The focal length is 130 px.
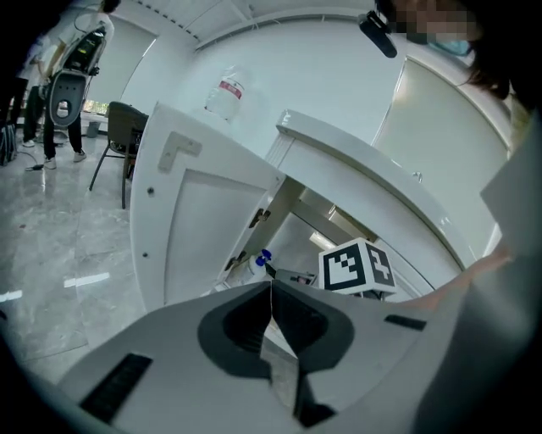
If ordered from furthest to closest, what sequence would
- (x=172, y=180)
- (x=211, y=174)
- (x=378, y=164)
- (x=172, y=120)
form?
1. (x=378, y=164)
2. (x=211, y=174)
3. (x=172, y=180)
4. (x=172, y=120)

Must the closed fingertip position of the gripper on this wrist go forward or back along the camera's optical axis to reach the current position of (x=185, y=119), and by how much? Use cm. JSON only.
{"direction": "back", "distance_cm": 2.3}

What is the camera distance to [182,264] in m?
0.213

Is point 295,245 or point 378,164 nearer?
point 378,164

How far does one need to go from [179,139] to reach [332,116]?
0.956 meters

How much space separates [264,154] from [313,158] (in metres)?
0.689

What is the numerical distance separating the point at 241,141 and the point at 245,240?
906mm

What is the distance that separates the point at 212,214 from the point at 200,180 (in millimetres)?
73

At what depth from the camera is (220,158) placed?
148 mm

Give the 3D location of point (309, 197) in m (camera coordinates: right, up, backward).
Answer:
(0.230, 0.123, -0.737)

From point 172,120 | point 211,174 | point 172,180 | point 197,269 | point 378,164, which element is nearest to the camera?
point 172,120

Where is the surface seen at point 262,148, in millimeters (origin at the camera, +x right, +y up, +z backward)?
(-64, 516, -873)

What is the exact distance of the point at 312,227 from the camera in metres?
0.759

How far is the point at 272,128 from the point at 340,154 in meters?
0.804

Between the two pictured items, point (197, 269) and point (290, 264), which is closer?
point (197, 269)

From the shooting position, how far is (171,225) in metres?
0.148

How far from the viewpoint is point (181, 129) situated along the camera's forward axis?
0.091 m

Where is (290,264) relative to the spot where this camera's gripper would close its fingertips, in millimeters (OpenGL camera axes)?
(125, -266, -738)

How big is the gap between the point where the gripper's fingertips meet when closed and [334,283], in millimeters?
78

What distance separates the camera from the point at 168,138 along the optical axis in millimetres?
87

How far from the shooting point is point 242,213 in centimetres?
27.7

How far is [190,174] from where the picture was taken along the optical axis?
13.0cm

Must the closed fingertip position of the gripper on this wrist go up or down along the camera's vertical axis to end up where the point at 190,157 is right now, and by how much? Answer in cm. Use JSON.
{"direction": "up", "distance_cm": 11.9}

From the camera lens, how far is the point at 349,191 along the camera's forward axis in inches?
9.89

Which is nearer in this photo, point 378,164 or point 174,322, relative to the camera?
point 174,322

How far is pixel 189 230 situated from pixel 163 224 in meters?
0.047

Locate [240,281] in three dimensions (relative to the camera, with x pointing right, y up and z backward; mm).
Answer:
(-128, -264, -494)
